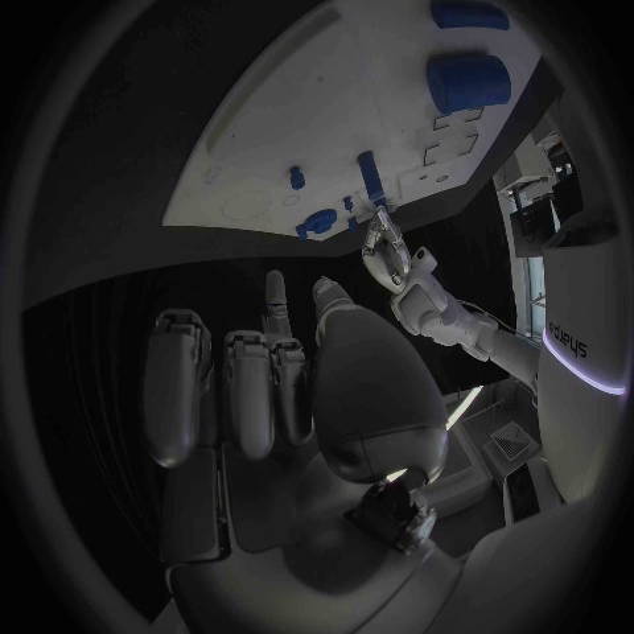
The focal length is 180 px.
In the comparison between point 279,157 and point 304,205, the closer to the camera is point 279,157.
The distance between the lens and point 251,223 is 10 inches.
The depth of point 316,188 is 8 inches.
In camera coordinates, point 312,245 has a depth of 20 inches.
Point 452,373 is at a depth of 41 inches.
